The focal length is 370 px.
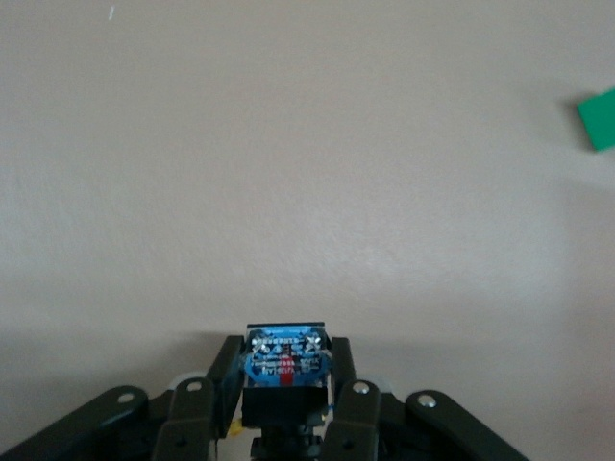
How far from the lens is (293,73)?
244 millimetres

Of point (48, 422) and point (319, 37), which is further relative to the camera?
point (319, 37)

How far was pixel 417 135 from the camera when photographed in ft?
0.90

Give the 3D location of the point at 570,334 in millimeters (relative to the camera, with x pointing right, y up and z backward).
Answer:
(210, -81, -298)

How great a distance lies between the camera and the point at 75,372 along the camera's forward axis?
17.7cm

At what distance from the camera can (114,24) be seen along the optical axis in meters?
0.21

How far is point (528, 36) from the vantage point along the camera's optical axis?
0.34 metres

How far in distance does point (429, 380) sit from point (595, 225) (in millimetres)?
222

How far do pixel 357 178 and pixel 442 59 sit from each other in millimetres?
133

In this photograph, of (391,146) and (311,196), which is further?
(391,146)

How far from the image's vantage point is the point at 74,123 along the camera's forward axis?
7.60 inches

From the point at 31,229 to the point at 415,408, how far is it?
0.619 ft

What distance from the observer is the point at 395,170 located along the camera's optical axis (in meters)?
0.26

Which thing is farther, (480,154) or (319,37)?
(480,154)

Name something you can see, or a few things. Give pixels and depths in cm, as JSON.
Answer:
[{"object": "button", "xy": [285, 357], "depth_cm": 14.5}]

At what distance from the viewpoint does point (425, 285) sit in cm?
25.5

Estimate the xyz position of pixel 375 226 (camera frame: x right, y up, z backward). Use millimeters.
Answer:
(43, 6, -248)

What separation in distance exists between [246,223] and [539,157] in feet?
0.86
